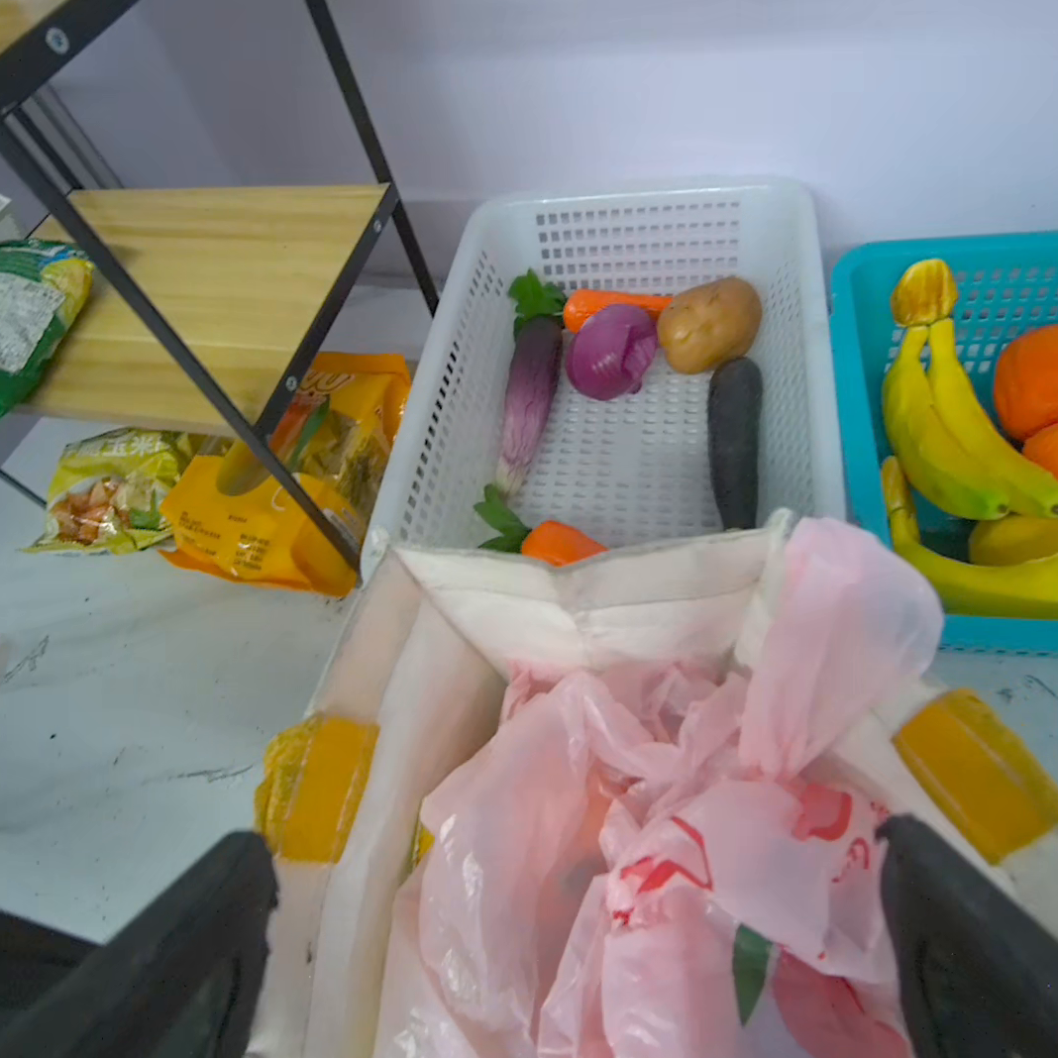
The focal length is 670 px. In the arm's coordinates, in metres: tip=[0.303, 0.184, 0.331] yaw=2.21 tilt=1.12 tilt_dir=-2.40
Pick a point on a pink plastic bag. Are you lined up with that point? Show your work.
Pink plastic bag: pixel (655, 880)
Going straight down, the gripper lands at: (642, 932)
Error right in the picture ≈ 0.005 m
Error up in the picture ≈ 0.011 m
Picture right, in the arm's axes = (cos(yaw), sin(yaw)) = (cos(2.21), sin(2.21)) = (-0.597, 0.803)
Picture up, in the arm's axes = (-sin(yaw), cos(yaw)) = (-0.803, -0.597)
Move = error right × picture right + error up × picture up = 0.005 × (-0.597, 0.803) + 0.011 × (-0.803, -0.597) = (-0.012, -0.003) m
Goal = tip + move = (0.303, 0.184) + (-0.012, -0.003) = (0.291, 0.181) m
Distance to move = √((-0.012)² + (-0.003)²) = 0.012 m
Lined up (within 0.02 m)? 0.012 < 0.02, so yes
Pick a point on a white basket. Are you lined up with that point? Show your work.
White basket: pixel (800, 241)
Going straight down, the gripper lands at: (642, 932)
Error right in the picture ≈ 0.131 m
Error up in the picture ≈ 0.379 m
Picture right, in the arm's axes = (cos(yaw), sin(yaw)) = (cos(2.21), sin(2.21)) = (-0.597, 0.803)
Picture up, in the arm's axes = (-sin(yaw), cos(yaw)) = (-0.803, -0.597)
Move = error right × picture right + error up × picture up = 0.131 × (-0.597, 0.803) + 0.379 × (-0.803, -0.597) = (-0.383, -0.121) m
Goal = tip + move = (0.303, 0.184) + (-0.383, -0.121) = (-0.080, 0.063) m
Distance to move = √((-0.383)² + (-0.121)²) = 0.402 m
Lined up (within 0.02 m)? 0.402 ≥ 0.02, so no
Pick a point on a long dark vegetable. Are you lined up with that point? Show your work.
Long dark vegetable: pixel (734, 436)
Going straight down, the gripper lands at: (642, 932)
Error right in the picture ≈ 0.070 m
Error up in the picture ≈ 0.278 m
Picture right, in the arm's axes = (cos(yaw), sin(yaw)) = (cos(2.21), sin(2.21)) = (-0.597, 0.803)
Picture up, in the arm's axes = (-sin(yaw), cos(yaw)) = (-0.803, -0.597)
Move = error right × picture right + error up × picture up = 0.070 × (-0.597, 0.803) + 0.278 × (-0.803, -0.597) = (-0.265, -0.110) m
Goal = tip + move = (0.303, 0.184) + (-0.265, -0.110) = (0.038, 0.074) m
Distance to move = √((-0.265)² + (-0.110)²) = 0.287 m
Lined up (within 0.02 m)? 0.287 ≥ 0.02, so no
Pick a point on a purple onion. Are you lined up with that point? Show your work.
Purple onion: pixel (608, 350)
Going straight down, the gripper lands at: (642, 932)
Error right in the picture ≈ -0.009 m
Error up in the picture ≈ 0.346 m
Picture right, in the arm's axes = (cos(yaw), sin(yaw)) = (cos(2.21), sin(2.21)) = (-0.597, 0.803)
Picture up, in the arm's axes = (-sin(yaw), cos(yaw)) = (-0.803, -0.597)
Move = error right × picture right + error up × picture up = -0.009 × (-0.597, 0.803) + 0.346 × (-0.803, -0.597) = (-0.272, -0.214) m
Goal = tip + move = (0.303, 0.184) + (-0.272, -0.214) = (0.031, -0.030) m
Distance to move = √((-0.272)² + (-0.214)²) = 0.346 m
Lined up (within 0.02 m)? 0.346 ≥ 0.02, so no
